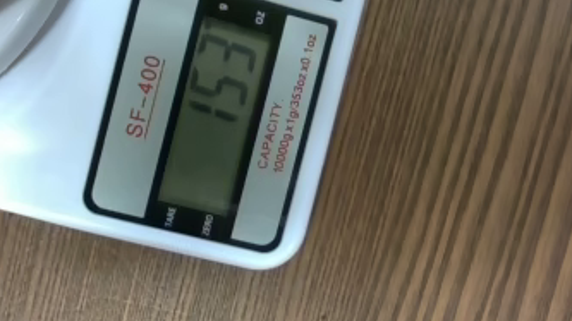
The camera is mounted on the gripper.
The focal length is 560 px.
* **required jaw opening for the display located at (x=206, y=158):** 2.0 centimeters.
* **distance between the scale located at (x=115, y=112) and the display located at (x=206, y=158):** 2.7 centimeters.
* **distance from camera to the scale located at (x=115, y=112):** 15.0 centimeters.
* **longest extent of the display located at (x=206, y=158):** 5.2 centimeters.
